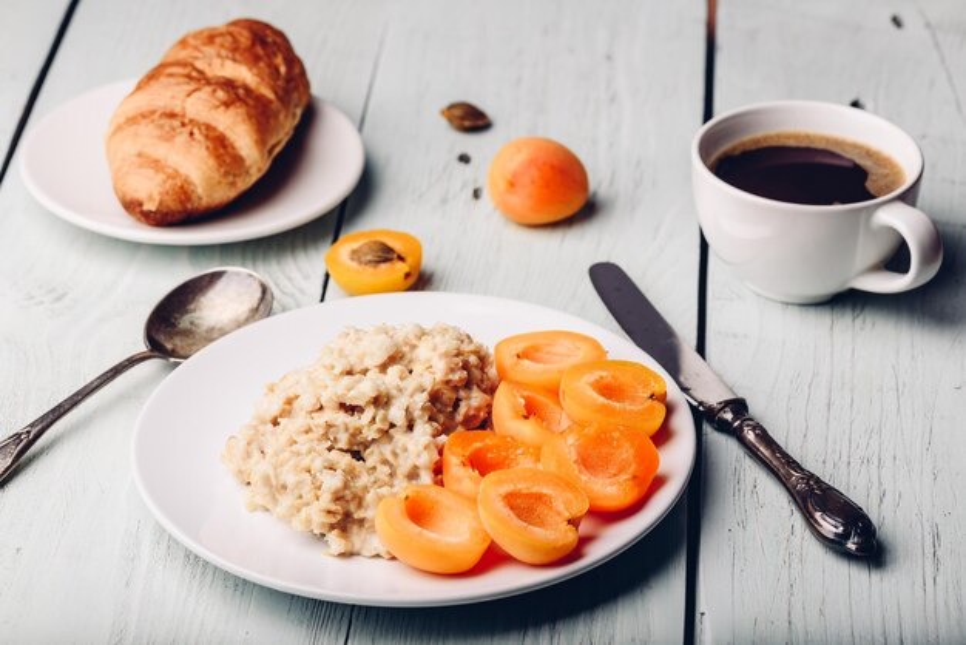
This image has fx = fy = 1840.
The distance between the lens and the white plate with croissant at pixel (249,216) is 84.6 centimeters.
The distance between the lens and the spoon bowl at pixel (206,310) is 79.0 centimeters.
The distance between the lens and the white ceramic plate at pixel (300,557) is 65.2 centimeters.
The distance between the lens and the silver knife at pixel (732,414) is 72.4 centimeters.
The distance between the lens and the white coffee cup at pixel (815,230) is 76.0 centimeters.
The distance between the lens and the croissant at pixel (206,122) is 84.6 centimeters.
